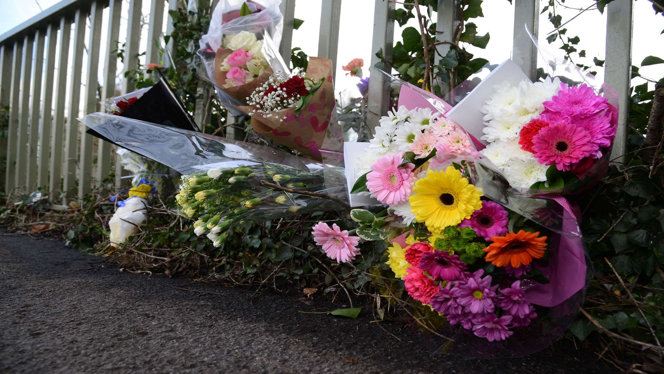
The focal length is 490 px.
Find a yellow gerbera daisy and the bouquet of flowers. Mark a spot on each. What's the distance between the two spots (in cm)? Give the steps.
Yellow gerbera daisy: at (443, 199), depth ≈ 66.7 cm
Bouquet of flowers: at (547, 132), depth ≈ 64.5 cm
Gap across the image ≈ 16.0 cm
Depth gap = 66.7 - 64.5 = 2.2 cm
Straight-line distance = √(gap across the image² + depth gap²) = √(16.0² + 2.2²) = 16.2 cm
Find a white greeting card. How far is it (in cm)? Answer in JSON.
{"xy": [481, 96], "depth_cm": 74.7}
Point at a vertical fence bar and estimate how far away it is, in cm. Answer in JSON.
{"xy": [74, 107], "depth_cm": 221.8}
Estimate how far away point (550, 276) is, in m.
0.678
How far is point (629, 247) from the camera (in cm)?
74.7
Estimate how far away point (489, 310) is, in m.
0.643
